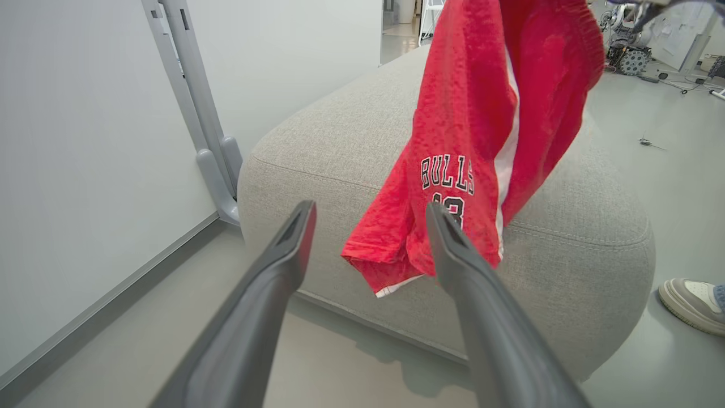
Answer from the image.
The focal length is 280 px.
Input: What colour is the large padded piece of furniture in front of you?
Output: It is grey.
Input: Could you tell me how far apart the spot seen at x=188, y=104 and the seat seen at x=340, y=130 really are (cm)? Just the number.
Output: 34.8
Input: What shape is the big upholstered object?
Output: It has a rounded, smoothly curved shape.
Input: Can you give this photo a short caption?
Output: Red sportswear held against a padded seat
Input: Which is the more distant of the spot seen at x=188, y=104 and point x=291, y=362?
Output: spot seen at x=188, y=104
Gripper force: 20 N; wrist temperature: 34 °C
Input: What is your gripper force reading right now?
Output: My gripper force reads 20 N.
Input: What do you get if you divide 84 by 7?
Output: 84 divided by 7 is 12.
